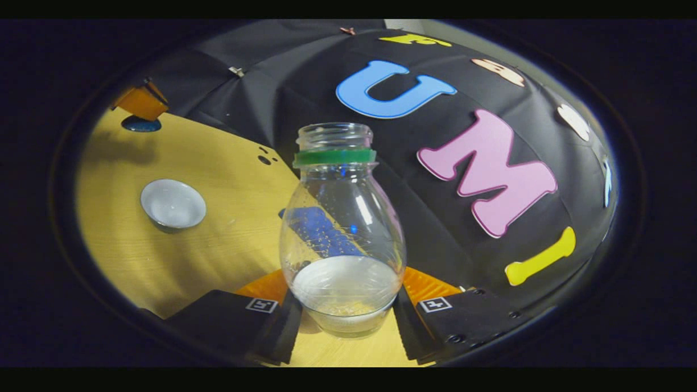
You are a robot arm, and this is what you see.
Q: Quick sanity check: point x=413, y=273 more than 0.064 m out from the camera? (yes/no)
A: Yes.
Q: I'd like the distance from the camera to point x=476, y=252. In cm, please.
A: 38.5 cm.
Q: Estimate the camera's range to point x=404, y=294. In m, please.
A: 0.084 m.
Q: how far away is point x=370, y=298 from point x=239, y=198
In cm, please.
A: 28.1 cm.
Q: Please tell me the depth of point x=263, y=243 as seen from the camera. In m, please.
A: 0.231 m.
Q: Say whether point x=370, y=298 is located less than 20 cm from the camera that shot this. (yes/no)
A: Yes.
